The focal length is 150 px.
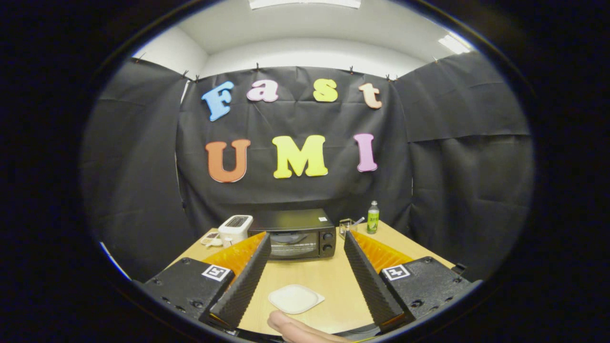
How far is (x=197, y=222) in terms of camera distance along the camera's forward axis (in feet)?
2.736

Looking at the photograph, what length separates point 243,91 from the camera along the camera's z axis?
35.94 inches

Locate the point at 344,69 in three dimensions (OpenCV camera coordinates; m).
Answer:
(0.313, -1.067, 1.017)

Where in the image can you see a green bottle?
(373, 217)

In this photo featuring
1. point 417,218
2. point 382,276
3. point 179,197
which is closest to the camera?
point 382,276

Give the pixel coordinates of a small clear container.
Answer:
[347,226]

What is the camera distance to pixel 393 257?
0.273ft

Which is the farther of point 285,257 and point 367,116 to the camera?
point 367,116

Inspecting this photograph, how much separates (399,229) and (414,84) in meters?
1.424

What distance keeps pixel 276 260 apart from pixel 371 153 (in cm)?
95.4

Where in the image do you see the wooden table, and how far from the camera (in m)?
(329, 278), 0.422 m

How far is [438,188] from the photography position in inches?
31.14

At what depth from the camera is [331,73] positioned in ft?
3.297

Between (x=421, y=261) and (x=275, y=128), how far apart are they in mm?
1038

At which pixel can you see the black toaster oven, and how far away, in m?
(292, 235), 0.517 m

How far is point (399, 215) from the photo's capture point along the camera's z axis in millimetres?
1053

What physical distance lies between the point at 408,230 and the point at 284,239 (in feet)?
3.698

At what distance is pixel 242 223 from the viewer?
62.6 cm

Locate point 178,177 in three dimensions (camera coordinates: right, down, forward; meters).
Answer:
(-0.952, 0.025, 0.808)

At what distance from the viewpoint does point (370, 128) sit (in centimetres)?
103.0

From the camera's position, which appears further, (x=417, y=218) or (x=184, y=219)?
(x=417, y=218)

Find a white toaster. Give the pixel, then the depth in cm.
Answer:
(234,227), 56.1 cm
